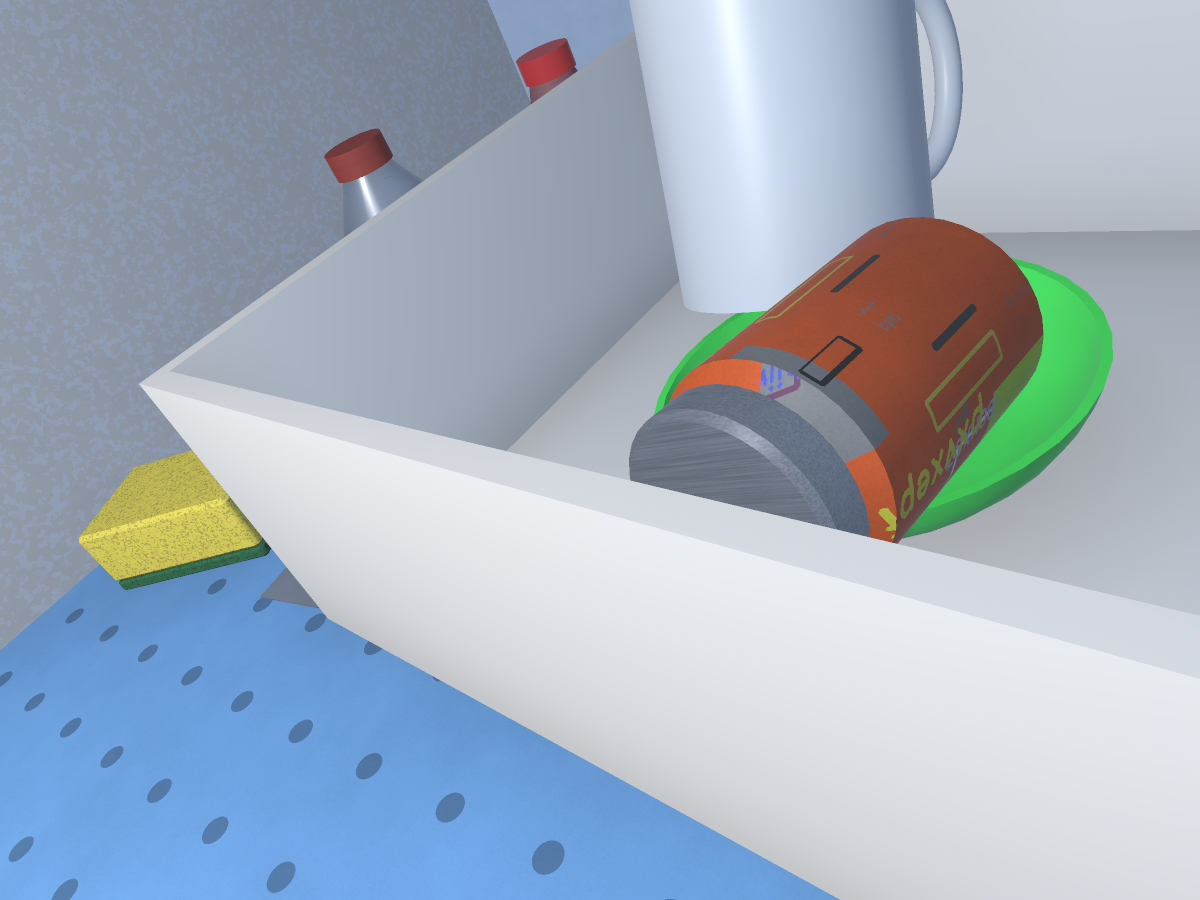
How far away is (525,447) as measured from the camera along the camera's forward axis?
0.41 metres

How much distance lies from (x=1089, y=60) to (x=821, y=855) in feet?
0.98

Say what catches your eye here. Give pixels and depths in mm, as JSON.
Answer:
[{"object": "jar", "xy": [855, 384], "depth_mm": 195}]

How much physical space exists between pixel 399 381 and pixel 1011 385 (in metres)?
0.23

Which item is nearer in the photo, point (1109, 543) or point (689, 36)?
point (1109, 543)

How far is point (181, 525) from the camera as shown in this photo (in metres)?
0.42

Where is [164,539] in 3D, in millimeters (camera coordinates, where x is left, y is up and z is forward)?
(204, -42, 424)

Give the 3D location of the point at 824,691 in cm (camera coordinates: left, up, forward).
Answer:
(-3.7, -3.9, 14.8)

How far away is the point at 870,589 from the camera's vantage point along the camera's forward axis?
12.1cm

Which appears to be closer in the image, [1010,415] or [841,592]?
[841,592]

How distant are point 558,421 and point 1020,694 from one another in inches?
12.25

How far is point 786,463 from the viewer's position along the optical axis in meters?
0.18

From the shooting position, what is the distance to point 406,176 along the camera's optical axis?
44.6 centimetres

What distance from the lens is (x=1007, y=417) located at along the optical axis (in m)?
0.30

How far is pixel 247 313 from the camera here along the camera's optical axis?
0.32 m

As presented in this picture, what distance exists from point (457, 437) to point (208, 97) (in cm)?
57.5

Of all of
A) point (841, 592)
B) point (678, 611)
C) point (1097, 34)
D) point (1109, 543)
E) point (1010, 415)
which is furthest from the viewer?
point (1097, 34)

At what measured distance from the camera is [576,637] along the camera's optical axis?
0.20 metres
